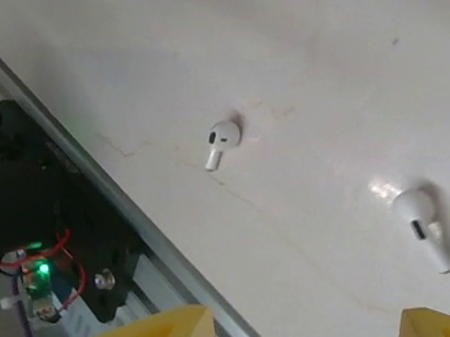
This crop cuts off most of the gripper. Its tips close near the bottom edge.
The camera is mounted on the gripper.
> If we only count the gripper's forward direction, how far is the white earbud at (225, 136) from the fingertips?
The white earbud at (225, 136) is 16.6 centimetres ahead.
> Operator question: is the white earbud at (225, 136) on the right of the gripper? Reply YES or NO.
NO
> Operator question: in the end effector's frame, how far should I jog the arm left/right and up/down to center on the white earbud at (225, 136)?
You'd move 3.9 centimetres to the left and 4.3 centimetres down.
